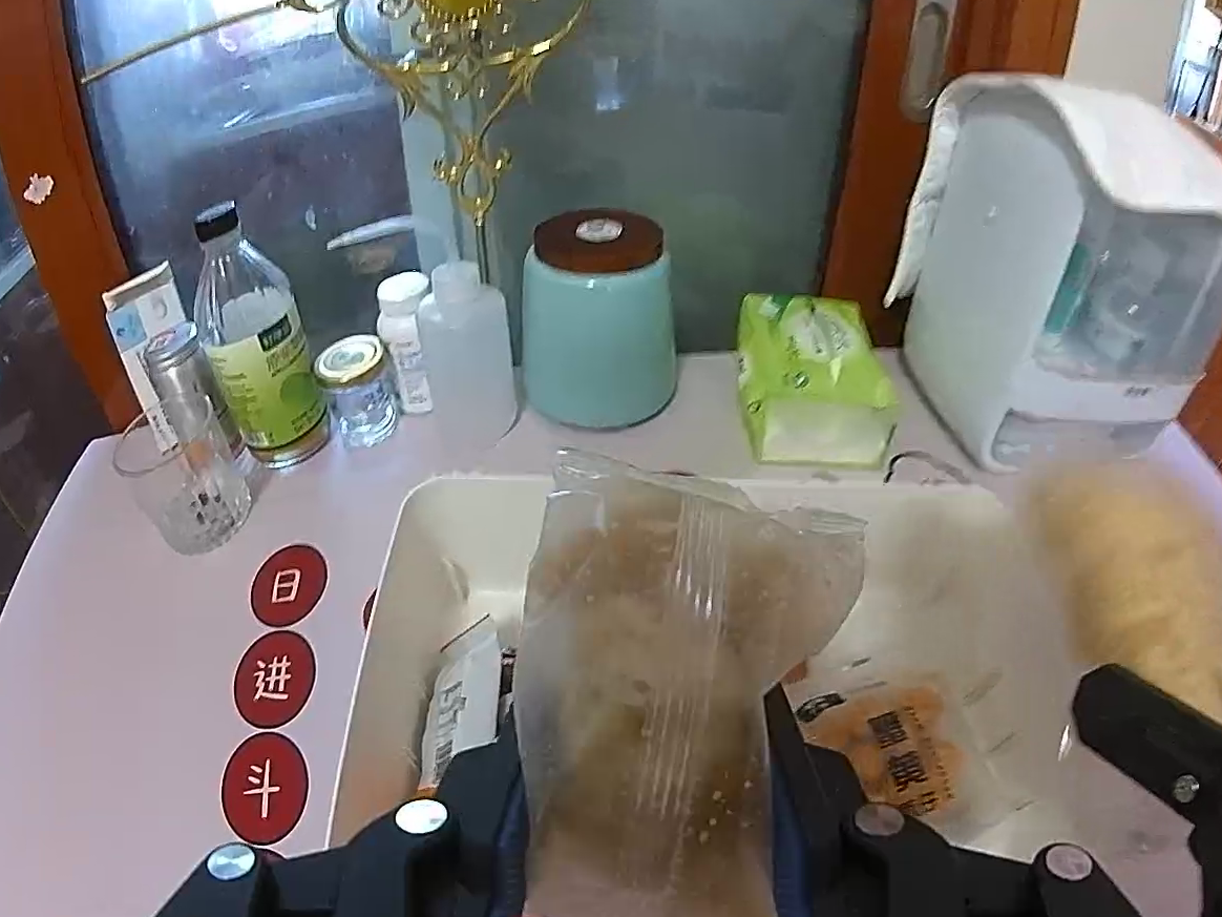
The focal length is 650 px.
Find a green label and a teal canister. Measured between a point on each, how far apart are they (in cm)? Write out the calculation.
Green label: pixel (258, 349), depth ≈ 35.5 cm
Teal canister: pixel (599, 319), depth ≈ 39.1 cm
Gap across the image ≈ 22.3 cm
Depth gap = 39.1 - 35.5 = 3.6 cm
Total distance = √(gap across the image² + depth gap²) = √(22.3² + 3.6²) = 22.6 cm
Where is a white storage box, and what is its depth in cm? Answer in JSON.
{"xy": [1080, 286], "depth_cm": 33.1}
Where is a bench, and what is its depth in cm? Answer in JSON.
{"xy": [120, 716], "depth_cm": 29.2}
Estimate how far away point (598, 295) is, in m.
0.379
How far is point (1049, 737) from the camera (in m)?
0.251
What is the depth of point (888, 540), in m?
0.339
